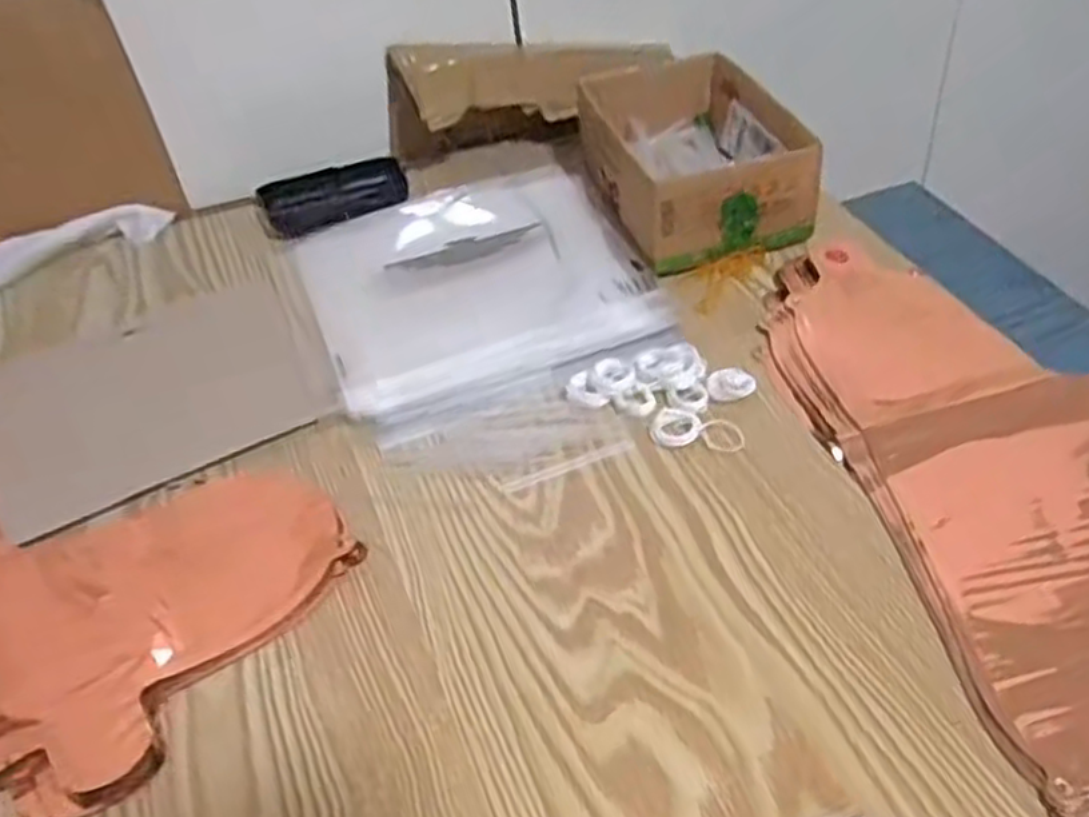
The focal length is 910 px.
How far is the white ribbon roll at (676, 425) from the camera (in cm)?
53.2
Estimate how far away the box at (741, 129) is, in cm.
68.8
